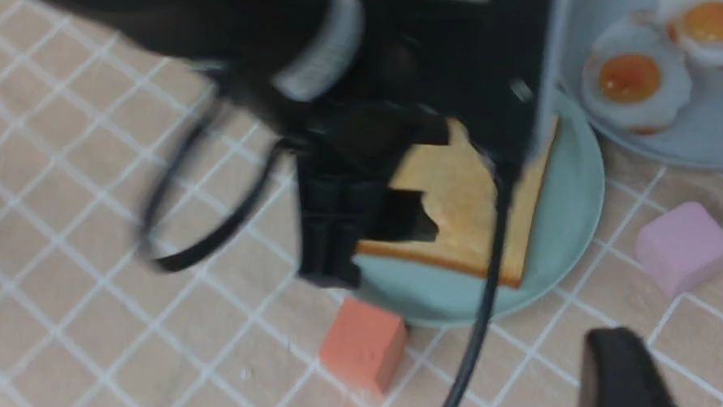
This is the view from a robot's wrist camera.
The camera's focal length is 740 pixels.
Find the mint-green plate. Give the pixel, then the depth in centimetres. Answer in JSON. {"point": [564, 226], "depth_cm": 43.5}
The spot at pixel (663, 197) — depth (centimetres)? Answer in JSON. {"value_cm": 43.7}
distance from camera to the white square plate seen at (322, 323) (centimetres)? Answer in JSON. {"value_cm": null}
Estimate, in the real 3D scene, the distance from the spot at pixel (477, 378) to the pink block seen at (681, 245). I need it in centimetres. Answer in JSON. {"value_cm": 13.3}
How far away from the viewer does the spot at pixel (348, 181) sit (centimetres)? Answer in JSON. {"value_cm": 30.4}
